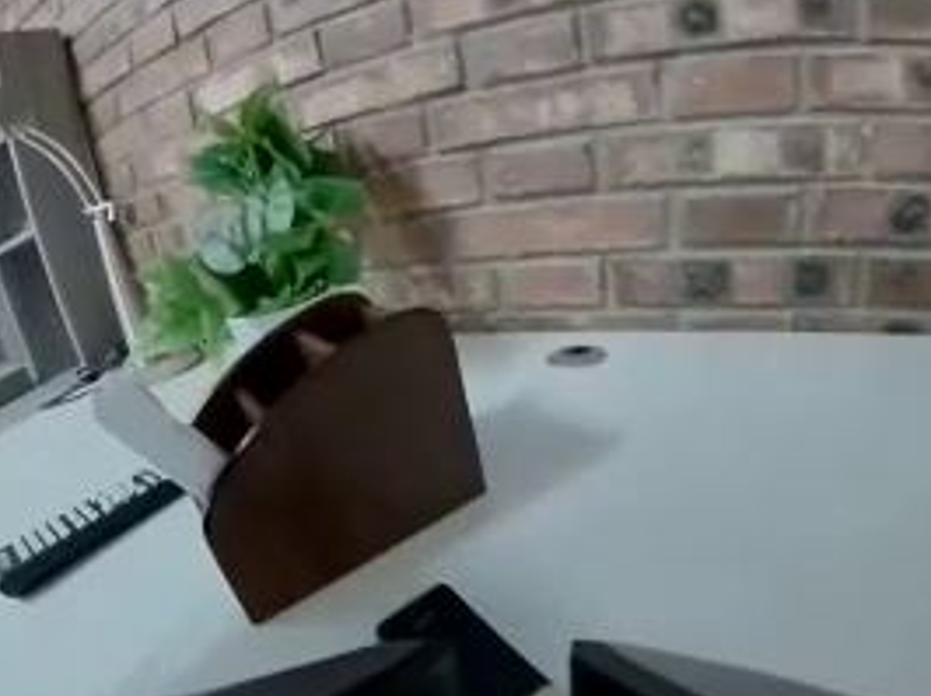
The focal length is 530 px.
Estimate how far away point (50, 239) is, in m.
0.681
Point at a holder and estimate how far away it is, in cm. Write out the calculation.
Position in the image: (344, 424)
Edge pixels: (208, 507), (458, 365)
Size in pixels = sqrt((458 - 208)^2 + (507 - 365)^2) = 288 px
Real size ≈ 14.3 cm
Depth = focal length * real size / size in pixels = 530 * 14.3 / 288 = 26.3 cm
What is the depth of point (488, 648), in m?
0.193
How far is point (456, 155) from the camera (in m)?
0.527
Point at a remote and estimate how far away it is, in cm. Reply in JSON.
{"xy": [96, 522], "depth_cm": 31.5}
